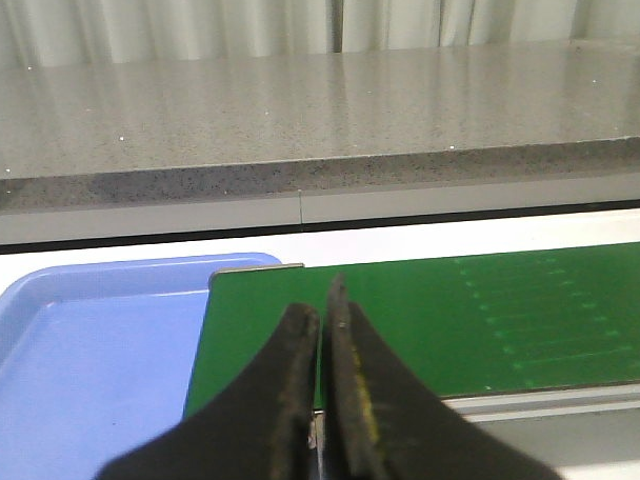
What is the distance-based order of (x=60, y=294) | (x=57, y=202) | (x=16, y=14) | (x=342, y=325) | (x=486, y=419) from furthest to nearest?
(x=16, y=14) → (x=57, y=202) → (x=60, y=294) → (x=486, y=419) → (x=342, y=325)

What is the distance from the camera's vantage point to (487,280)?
1.336ft

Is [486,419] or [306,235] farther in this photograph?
[306,235]

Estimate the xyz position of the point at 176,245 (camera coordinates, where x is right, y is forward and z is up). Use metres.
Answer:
(-0.170, 0.615, -0.007)

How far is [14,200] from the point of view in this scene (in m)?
0.583

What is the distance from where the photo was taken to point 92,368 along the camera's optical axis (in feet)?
1.438

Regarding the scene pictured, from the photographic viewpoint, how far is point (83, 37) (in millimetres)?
1093

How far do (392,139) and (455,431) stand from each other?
58.6cm

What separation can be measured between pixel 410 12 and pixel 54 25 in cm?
73.1

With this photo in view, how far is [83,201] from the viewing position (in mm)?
590

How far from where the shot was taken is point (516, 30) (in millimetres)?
1115

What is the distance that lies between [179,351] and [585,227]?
0.471 metres

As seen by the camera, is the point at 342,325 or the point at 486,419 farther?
the point at 486,419

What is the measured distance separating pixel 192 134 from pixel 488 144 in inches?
14.65

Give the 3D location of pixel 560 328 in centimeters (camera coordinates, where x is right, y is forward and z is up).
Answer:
(16.3, 35.5, -6.0)

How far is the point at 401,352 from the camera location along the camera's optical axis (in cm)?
34.1

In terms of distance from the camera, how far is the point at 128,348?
45.7 centimetres

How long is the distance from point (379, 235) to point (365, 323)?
0.526 meters

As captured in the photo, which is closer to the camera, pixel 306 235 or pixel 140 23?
pixel 306 235

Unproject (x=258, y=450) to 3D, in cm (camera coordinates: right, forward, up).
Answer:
(-0.7, 5.8, -2.3)

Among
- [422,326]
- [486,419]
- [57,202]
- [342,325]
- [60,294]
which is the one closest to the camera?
[342,325]

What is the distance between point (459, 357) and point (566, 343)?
7.2 cm

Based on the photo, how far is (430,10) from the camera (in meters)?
1.033
